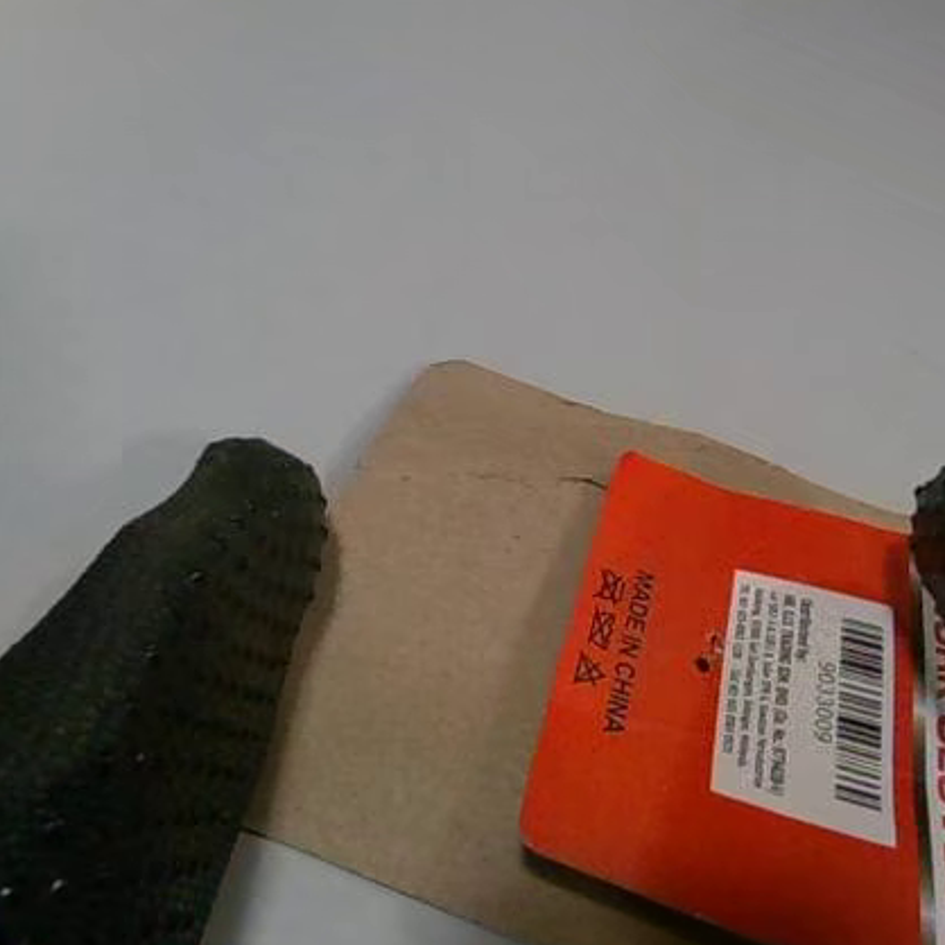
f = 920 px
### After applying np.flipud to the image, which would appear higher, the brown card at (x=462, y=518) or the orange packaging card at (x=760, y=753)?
The orange packaging card

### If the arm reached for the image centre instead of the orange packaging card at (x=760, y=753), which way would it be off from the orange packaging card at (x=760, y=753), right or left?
Left

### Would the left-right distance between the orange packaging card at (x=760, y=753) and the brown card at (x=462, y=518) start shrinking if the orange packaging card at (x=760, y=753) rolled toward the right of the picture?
No

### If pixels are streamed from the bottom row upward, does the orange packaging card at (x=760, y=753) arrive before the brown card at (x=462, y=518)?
Yes

